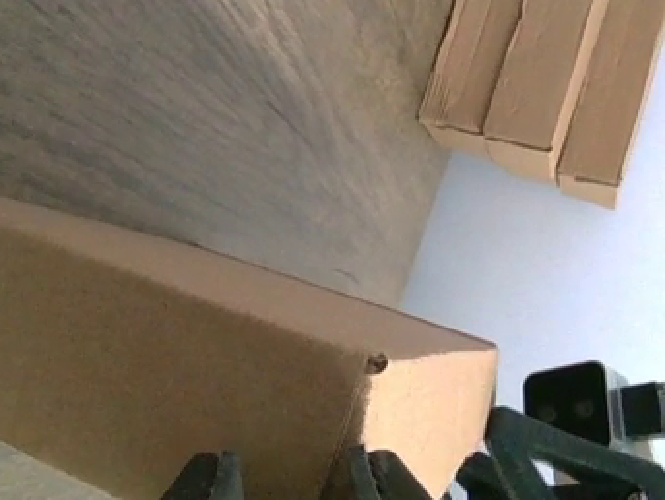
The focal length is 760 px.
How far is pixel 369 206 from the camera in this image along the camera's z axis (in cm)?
54.7

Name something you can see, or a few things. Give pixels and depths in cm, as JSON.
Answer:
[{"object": "box", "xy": [49, 328], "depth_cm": 10.7}]

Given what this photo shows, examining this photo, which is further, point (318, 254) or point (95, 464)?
point (318, 254)

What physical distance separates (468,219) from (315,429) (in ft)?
2.343

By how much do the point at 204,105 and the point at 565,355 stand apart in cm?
55.6

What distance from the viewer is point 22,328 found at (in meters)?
0.108

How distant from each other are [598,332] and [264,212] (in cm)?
47.7

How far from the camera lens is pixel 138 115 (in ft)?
0.838

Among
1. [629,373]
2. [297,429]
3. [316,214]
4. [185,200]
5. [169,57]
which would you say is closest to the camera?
[297,429]

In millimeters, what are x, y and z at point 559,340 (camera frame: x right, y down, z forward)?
(219, 87, 755)

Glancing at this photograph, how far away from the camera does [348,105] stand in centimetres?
44.3

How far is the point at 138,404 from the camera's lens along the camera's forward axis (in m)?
0.101

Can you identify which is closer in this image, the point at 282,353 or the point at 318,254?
the point at 282,353

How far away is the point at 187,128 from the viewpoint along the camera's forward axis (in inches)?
11.35

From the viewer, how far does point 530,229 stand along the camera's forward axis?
2.546ft

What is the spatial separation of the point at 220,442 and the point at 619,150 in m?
0.613

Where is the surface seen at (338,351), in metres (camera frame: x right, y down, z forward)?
(0.001, 0.013, 0.095)

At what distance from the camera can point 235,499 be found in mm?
85
